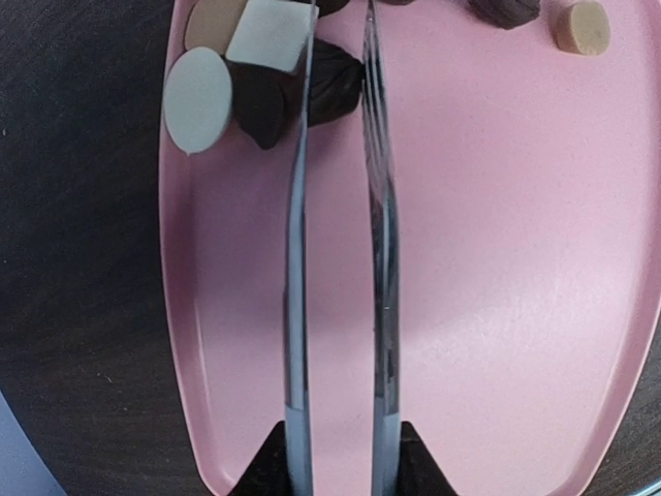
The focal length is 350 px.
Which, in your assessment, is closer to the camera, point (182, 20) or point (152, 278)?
point (182, 20)

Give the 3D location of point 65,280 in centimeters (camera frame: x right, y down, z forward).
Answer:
(-15.6, 1.3, 15.6)

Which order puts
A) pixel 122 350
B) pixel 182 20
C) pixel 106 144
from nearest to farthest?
pixel 182 20
pixel 106 144
pixel 122 350

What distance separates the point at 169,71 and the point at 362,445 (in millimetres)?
186

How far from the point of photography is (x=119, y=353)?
0.527 ft

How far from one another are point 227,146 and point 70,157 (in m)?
0.10

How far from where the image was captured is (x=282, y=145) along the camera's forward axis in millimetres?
128

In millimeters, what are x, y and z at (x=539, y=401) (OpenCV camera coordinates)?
(96, 69, 139)

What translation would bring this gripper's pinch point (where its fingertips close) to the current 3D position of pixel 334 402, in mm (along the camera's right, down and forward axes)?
(-4, 13, 56)

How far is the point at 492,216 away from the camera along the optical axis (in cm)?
12.5

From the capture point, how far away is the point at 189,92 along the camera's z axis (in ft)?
0.36

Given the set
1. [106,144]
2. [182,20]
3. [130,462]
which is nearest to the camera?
[182,20]

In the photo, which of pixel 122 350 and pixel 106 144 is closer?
pixel 106 144

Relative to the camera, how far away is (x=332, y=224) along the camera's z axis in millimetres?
132

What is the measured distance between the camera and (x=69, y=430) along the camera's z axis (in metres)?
0.19

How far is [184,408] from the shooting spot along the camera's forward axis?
0.15 meters

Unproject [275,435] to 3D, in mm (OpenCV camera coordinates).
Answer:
(-17, 46, 81)

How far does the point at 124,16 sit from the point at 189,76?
7.7 centimetres

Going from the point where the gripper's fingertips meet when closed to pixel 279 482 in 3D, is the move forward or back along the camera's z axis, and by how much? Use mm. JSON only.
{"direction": "back", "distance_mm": 28}

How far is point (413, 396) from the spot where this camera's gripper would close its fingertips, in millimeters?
61

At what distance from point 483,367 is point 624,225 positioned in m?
0.09

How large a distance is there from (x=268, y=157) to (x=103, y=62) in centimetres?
10.9

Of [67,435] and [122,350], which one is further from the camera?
[67,435]

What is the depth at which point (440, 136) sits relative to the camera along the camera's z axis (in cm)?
12.1

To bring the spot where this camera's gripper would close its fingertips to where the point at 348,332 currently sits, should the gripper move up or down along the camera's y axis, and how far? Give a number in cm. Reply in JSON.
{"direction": "up", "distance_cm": 2.2}

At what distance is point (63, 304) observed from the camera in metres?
0.16

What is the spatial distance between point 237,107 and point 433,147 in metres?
0.07
